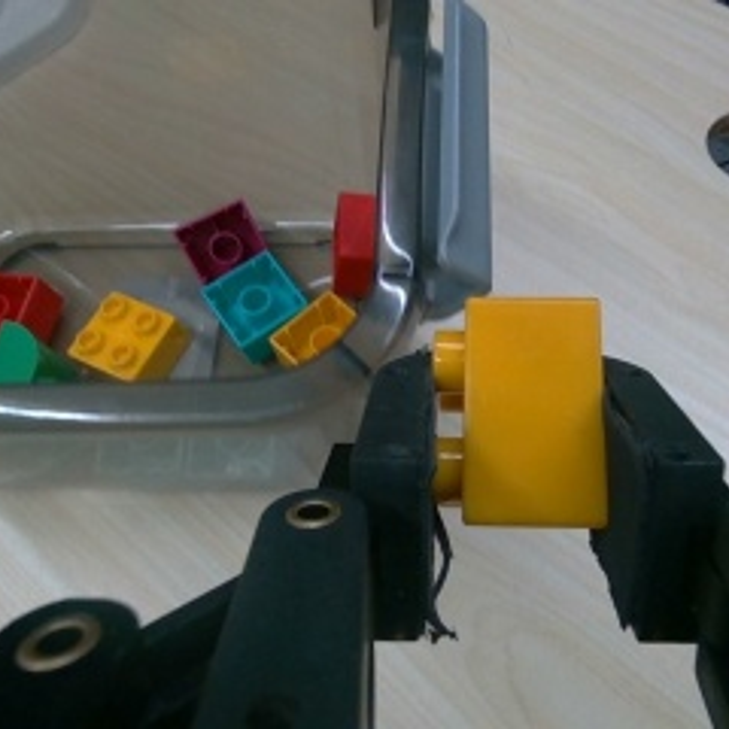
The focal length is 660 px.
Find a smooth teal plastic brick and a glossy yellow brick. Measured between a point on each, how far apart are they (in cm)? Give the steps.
Smooth teal plastic brick: at (253, 296), depth ≈ 27.1 cm
Glossy yellow brick: at (132, 341), depth ≈ 26.3 cm
Gap across the image ≈ 5.0 cm
Depth gap = 27.1 - 26.3 = 0.8 cm
Distance = √(gap across the image² + depth gap²) = √(5.0² + 0.8²) = 5.1 cm
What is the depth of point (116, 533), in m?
0.25
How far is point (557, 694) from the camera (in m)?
0.23
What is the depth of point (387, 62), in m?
0.18
